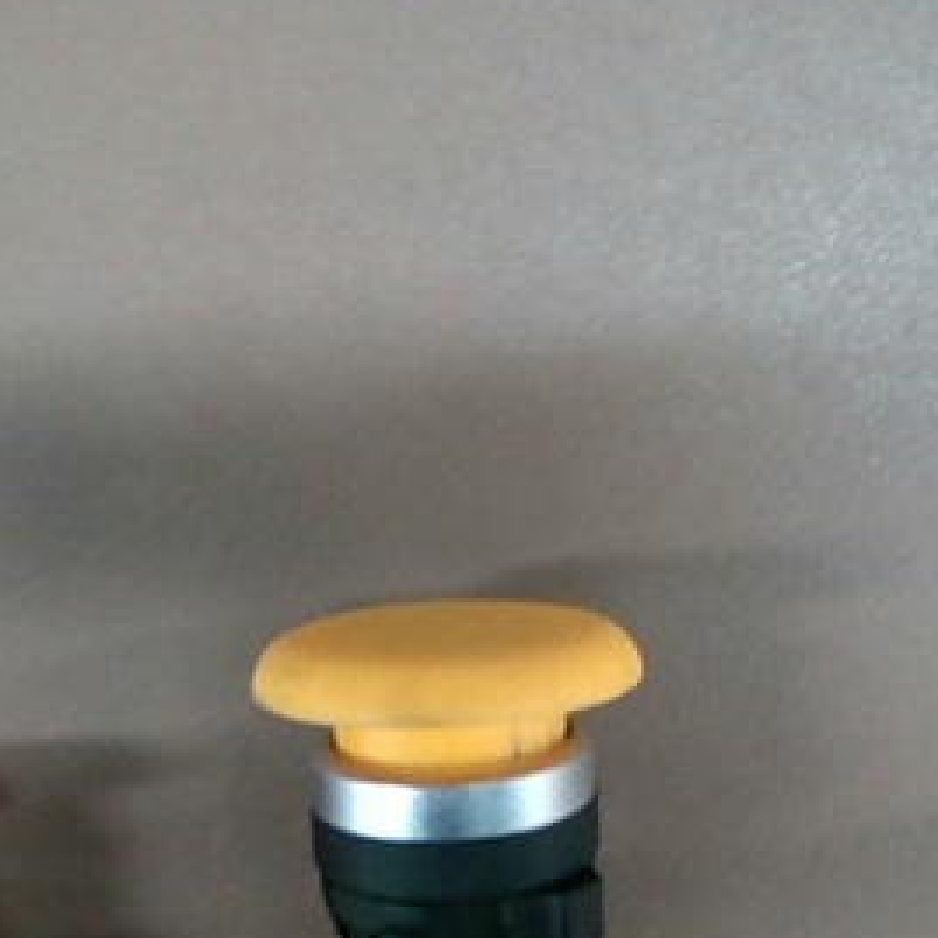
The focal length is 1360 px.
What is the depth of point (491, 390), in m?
0.164
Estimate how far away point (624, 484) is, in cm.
16.6
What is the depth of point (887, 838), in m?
0.172
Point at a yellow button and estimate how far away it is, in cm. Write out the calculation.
Location: (432, 684)
Endpoints: (253, 684), (635, 684)
Span in the image = 635 - 253 = 382 px
Physical span: about 3.9 cm
Distance = focal length * physical span / span in the image = 1360 * 3.9 / 382 = 13.9 cm
